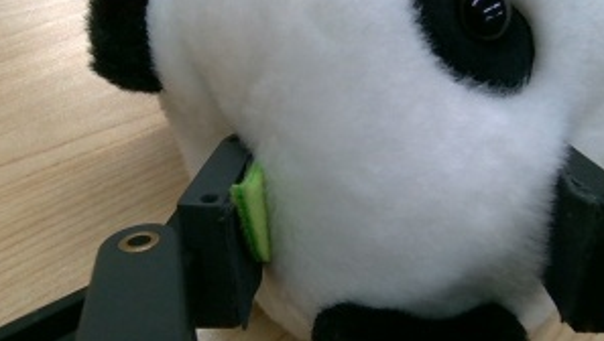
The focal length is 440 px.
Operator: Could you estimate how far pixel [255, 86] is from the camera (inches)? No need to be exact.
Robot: About 4 inches.
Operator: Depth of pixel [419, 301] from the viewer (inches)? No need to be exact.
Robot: About 3 inches.
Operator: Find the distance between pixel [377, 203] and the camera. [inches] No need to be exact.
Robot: Close to 3 inches.
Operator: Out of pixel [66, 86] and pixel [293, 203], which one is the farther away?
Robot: Pixel [66, 86].
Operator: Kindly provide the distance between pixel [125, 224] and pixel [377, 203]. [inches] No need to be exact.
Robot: About 4 inches, straight-line.
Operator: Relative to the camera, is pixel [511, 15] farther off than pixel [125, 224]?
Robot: Nope.
